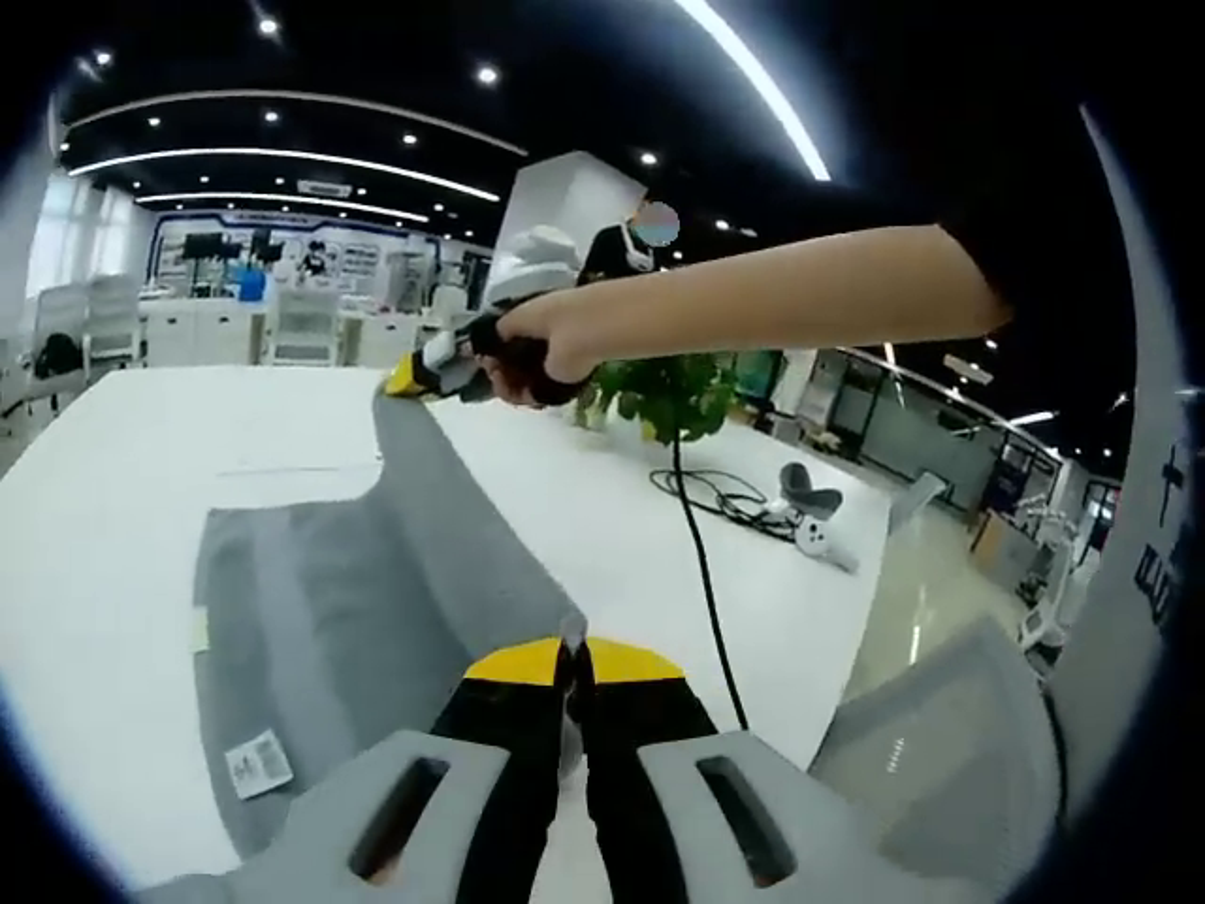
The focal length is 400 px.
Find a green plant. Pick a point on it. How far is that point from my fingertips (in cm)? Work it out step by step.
Where the fingertips would meet: pixel (582, 612), depth ~ 12.4 cm
Green plant: pixel (680, 394), depth ~ 74.2 cm
Forward = object depth - fingertip depth = 74.2 - 12.4 = 61.8 cm
Right of the fingertips ~ 17.4 cm
Down from the fingertips ~ -17.2 cm
Total distance = sqrt(forward**2 + right**2 + down**2) = sqrt(61.8**2 + 17.4**2 + (-17.2)**2) = 66.5 cm
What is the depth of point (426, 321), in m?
2.607
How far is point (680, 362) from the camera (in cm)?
73.5
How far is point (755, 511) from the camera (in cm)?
72.8
